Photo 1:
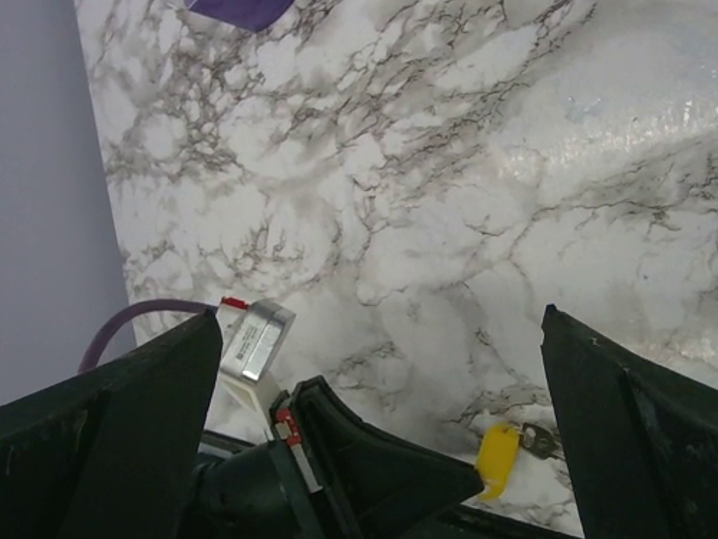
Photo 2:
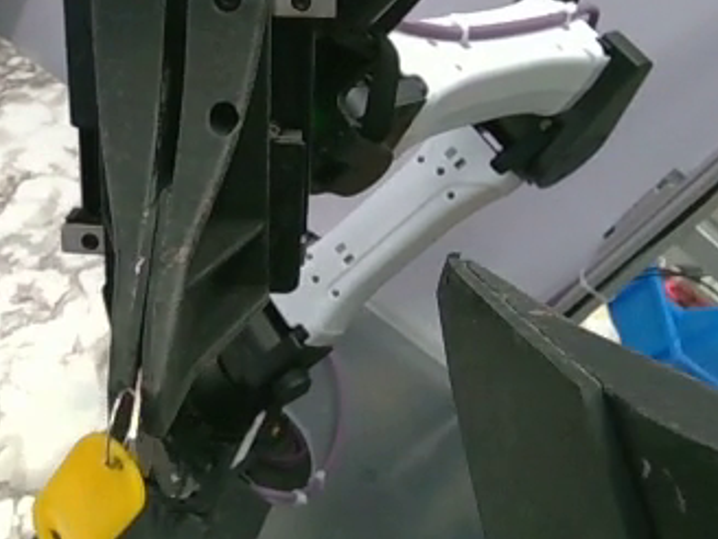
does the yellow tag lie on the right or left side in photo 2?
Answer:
left
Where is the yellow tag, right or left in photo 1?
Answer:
right
